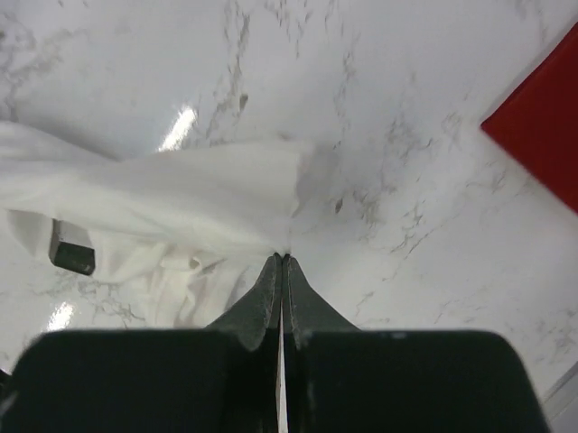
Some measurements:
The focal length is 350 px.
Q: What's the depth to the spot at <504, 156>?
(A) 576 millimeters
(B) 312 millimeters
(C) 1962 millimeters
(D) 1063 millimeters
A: B
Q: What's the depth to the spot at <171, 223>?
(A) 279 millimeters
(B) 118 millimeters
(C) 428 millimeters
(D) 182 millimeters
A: A
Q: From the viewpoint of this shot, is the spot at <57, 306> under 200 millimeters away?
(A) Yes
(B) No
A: B
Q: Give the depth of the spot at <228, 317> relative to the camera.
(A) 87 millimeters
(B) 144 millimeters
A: A
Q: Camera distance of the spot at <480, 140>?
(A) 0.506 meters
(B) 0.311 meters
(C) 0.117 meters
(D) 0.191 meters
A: B
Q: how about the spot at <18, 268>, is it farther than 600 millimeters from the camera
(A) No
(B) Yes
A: A
